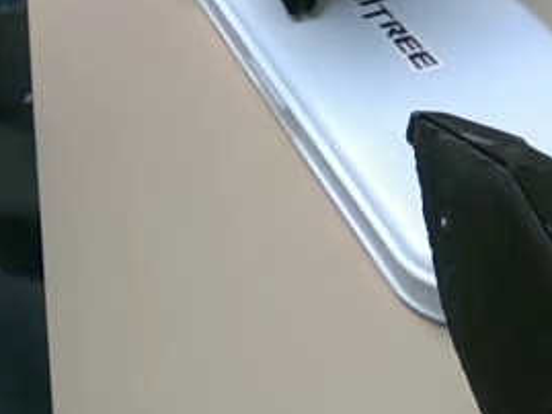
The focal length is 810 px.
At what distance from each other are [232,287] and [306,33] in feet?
0.324

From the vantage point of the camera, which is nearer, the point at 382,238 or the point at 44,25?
the point at 382,238

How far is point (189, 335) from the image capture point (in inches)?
10.05

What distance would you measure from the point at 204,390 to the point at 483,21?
0.158m

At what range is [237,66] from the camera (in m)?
0.312

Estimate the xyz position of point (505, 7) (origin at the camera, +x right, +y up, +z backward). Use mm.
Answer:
(80, 71, -296)

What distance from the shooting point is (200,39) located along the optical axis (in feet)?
1.055

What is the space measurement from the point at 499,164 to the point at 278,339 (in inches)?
6.13

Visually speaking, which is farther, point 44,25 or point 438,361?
point 44,25

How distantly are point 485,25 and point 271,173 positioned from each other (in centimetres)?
9.0

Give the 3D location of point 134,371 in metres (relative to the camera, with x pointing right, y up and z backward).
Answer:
(-0.043, -0.050, -0.250)

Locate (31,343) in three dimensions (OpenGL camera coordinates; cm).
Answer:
(-28.7, -16.3, -94.9)

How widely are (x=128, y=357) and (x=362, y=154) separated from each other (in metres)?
0.098

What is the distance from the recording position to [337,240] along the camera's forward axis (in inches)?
10.54

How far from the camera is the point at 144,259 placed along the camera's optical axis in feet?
0.887

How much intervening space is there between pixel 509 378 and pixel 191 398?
0.155 meters

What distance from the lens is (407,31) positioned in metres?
0.293

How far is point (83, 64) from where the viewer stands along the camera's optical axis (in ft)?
1.049

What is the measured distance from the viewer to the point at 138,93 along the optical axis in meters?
0.309

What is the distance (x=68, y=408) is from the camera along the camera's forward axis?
24.5cm
